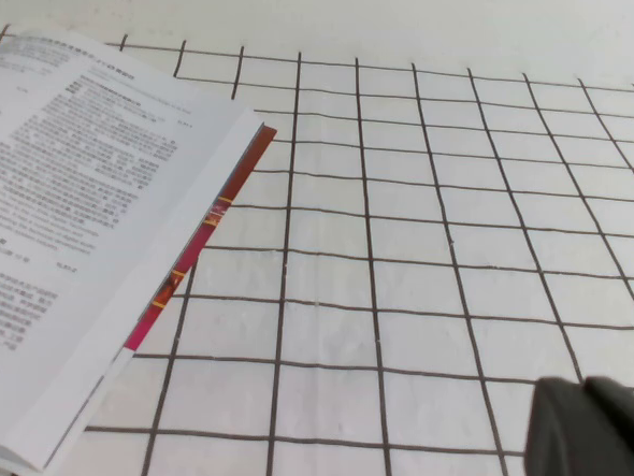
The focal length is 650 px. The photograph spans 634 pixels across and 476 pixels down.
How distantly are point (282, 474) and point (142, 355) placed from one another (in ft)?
0.273

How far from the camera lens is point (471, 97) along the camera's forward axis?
0.515 m

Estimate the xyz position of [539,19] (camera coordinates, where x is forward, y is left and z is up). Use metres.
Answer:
(0.527, -0.178, 0.174)

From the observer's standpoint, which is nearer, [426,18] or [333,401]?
[333,401]

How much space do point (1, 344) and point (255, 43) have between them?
348 mm

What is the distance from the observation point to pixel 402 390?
11.31 inches

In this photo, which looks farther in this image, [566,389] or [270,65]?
[270,65]

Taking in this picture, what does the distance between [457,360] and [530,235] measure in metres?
0.116

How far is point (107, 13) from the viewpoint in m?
0.532

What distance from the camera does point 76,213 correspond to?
1.115ft

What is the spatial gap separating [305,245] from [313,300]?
4.2cm

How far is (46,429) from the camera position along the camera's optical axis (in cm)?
24.1

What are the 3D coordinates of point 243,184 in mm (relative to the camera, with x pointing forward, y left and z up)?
(395, 45, 33)

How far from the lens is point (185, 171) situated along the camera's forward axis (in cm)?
38.3

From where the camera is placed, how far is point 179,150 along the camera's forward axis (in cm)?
39.9

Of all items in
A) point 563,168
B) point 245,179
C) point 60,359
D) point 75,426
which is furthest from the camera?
point 563,168

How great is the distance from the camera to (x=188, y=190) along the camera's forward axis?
368mm

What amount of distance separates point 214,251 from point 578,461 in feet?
0.904

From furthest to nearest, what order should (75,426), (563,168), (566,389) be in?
1. (563,168)
2. (75,426)
3. (566,389)

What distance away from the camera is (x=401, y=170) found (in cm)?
42.6

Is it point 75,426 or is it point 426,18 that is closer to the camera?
point 75,426

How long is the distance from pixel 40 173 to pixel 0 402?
14.2cm

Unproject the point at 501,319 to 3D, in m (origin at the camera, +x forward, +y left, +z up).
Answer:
(0.328, -0.093, -0.041)
